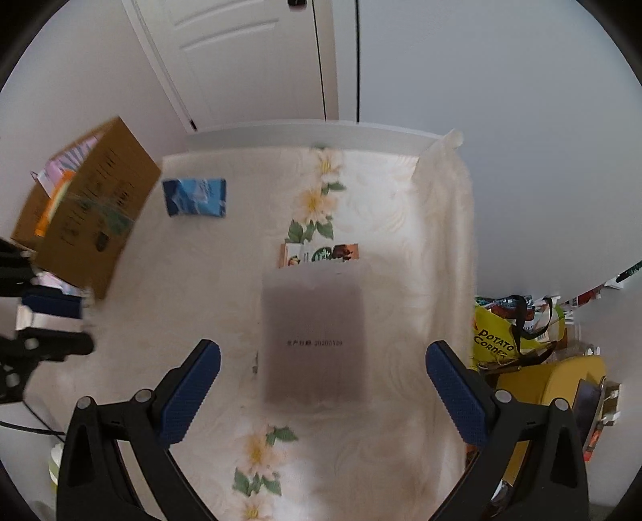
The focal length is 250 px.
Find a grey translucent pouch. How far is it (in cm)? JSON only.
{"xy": [313, 336], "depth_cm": 12.6}
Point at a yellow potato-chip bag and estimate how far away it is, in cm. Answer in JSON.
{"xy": [498, 345], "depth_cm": 58.7}
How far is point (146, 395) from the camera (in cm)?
6.0
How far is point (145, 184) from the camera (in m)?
0.216
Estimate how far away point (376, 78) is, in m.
0.158
